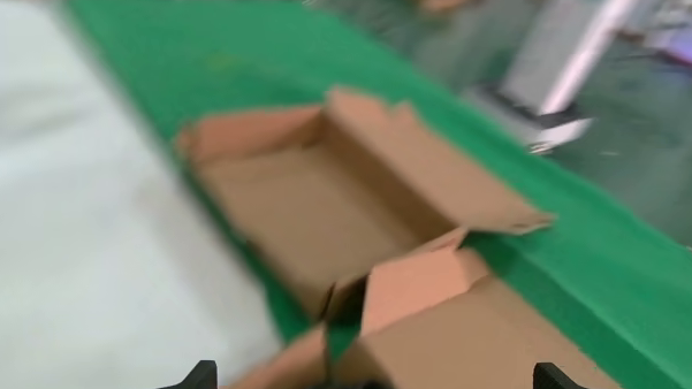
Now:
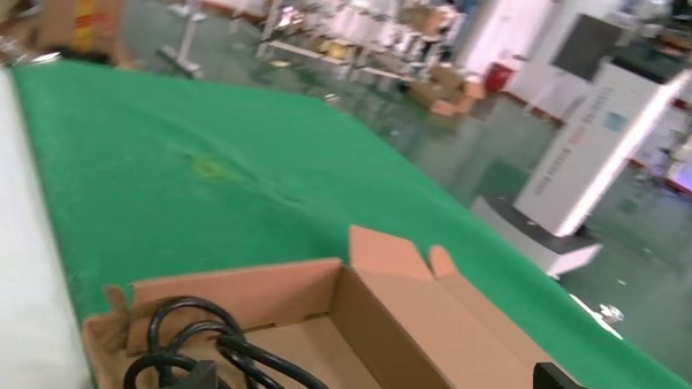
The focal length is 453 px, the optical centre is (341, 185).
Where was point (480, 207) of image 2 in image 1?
[468, 94]
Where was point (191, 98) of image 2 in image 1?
[194, 12]
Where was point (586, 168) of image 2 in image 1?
[569, 45]
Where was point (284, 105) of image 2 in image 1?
[272, 10]
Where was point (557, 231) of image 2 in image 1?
[543, 109]
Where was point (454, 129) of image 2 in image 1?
[448, 23]
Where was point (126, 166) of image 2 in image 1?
[160, 66]
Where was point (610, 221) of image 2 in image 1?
[605, 98]
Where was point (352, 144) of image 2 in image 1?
[333, 37]
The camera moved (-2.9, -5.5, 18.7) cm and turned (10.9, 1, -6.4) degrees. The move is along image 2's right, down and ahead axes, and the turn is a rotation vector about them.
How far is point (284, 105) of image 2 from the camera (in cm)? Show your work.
Match in image 1: (272, 10)
Lens distortion: small
Without the rotation = (272, 10) rotated by (-10.9, -1, 6.4) degrees = (282, 96)
Disparity in y = 96 − 105 = -9 px, too small to triangulate
Estimated depth ≈ 85.3 cm
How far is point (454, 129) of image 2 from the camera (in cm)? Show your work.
Match in image 1: (448, 23)
Lens distortion: small
Without the rotation = (448, 23) rotated by (-10.9, -1, 6.4) degrees = (447, 127)
Disparity in x = 447 − 454 = -7 px, too small to triangulate
Estimated depth ≈ 432.1 cm
